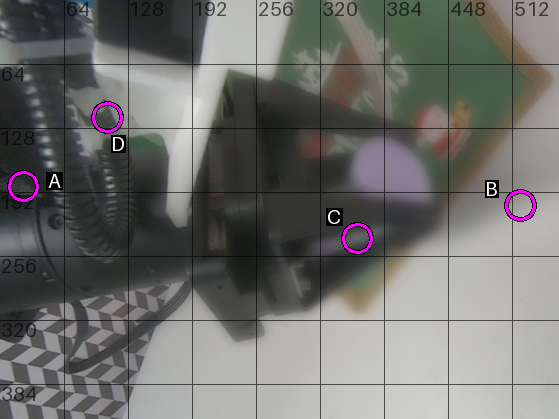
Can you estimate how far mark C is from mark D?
0.113 metres.
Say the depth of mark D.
0.150 metres.
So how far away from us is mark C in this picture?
0.199 metres.
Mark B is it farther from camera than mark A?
Yes.
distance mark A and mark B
0.292 metres.
